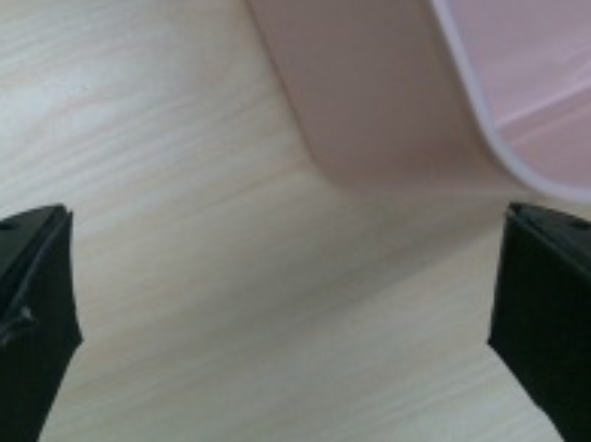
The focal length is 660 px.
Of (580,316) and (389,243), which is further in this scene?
(389,243)

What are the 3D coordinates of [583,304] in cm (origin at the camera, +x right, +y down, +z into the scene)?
(3.5, 1.0, 8.5)

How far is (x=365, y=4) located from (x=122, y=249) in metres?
0.129

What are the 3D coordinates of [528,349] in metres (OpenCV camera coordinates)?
(0.033, 0.018, 0.098)

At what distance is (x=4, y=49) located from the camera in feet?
0.732

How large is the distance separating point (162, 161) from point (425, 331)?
0.411 feet

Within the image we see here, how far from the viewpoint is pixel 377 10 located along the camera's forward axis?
0.153 meters

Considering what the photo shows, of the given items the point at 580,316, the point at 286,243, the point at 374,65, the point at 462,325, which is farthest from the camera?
the point at 462,325

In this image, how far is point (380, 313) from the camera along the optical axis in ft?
0.877

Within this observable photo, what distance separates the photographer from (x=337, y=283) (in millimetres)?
262

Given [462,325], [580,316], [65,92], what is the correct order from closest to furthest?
[580,316] → [65,92] → [462,325]

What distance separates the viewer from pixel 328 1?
6.91 inches

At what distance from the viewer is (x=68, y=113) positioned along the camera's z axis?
0.755 ft

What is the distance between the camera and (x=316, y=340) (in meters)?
0.260

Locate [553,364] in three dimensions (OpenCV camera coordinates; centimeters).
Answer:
(3.4, 1.9, 9.2)

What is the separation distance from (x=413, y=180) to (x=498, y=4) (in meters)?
0.135

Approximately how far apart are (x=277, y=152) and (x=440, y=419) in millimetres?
127

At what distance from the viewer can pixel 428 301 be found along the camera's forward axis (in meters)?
0.273

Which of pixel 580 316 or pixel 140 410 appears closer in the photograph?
pixel 580 316

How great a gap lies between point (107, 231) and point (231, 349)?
0.065 m

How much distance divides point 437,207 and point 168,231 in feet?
0.357

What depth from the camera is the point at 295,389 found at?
0.259 m

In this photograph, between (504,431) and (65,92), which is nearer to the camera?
(65,92)
